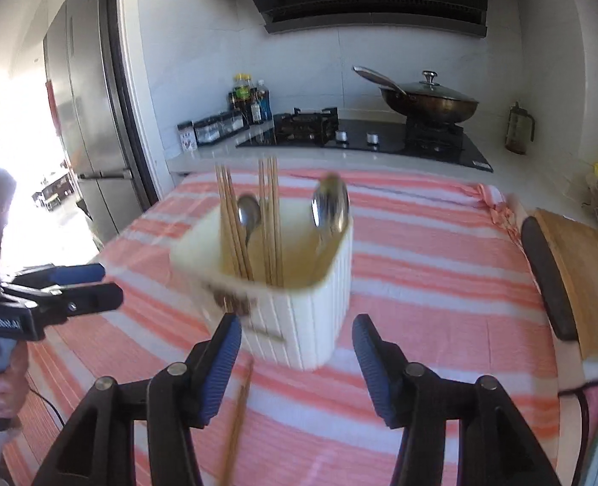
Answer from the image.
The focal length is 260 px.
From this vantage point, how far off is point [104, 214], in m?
Around 1.201 m.
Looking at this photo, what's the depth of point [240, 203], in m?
Depth: 0.311 m.
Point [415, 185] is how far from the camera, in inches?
Estimated at 20.1 in.
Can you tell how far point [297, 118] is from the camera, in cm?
Its depth is about 86.4 cm.
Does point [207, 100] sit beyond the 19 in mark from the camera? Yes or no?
Yes
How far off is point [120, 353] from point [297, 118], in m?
Around 0.873 m, point to point.
